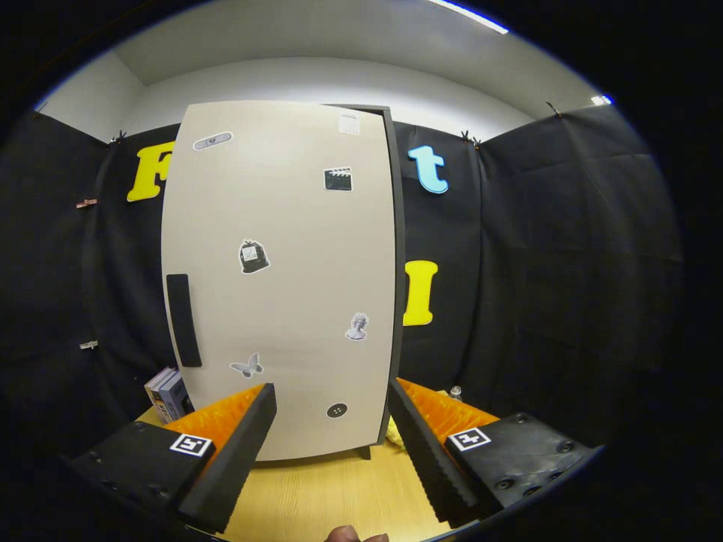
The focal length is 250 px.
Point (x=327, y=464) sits 45 centimetres from the camera.
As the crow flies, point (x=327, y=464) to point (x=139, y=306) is 87 centimetres.
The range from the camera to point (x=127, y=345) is 56 centimetres.
